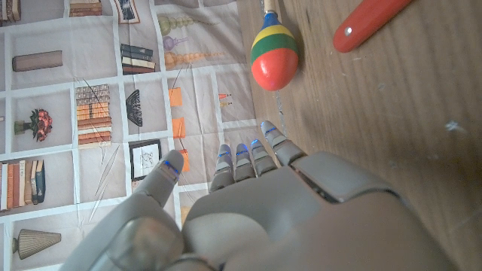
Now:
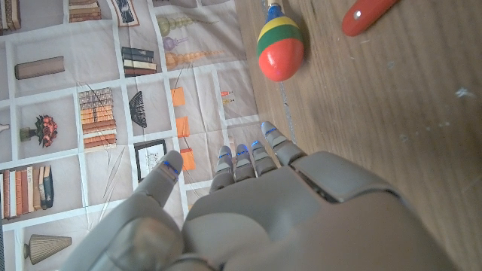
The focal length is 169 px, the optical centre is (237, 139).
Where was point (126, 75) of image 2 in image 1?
[124, 73]
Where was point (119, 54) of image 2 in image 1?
[118, 51]
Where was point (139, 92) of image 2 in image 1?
[136, 91]
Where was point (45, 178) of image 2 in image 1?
[37, 172]
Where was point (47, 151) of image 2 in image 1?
[40, 145]
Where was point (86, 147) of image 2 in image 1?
[80, 143]
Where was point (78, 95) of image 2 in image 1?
[75, 90]
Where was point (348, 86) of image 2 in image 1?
[339, 103]
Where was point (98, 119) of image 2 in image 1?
[94, 115]
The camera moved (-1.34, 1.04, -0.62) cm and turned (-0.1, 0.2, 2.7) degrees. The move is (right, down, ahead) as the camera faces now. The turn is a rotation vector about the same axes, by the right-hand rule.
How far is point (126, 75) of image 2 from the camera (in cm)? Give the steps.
In image 1: (124, 73)
Lens distortion: small, but non-square pixels can throw off triangulation
Depth: about 54.6 cm
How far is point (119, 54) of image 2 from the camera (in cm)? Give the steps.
In image 1: (118, 51)
Lens distortion: small, but non-square pixels can throw off triangulation
Depth: about 55.3 cm
